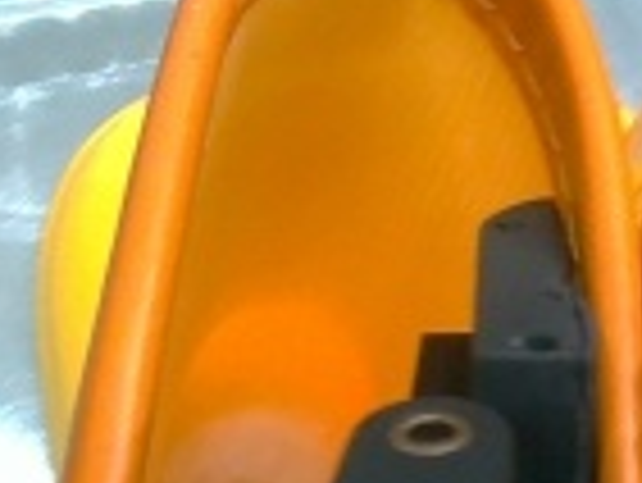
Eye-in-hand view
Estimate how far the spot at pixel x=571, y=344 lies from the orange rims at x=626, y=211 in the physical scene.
I get 2.1 cm.
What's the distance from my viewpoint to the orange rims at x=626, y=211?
It's about 9.8 cm away.
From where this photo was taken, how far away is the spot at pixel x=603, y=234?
9.7 cm or so.
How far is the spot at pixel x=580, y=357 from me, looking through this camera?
I'd estimate 8.2 cm.
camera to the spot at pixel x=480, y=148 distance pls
It's roughly 16.5 cm from the lens.
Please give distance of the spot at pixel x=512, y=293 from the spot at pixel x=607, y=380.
Straight line: 1.3 cm.
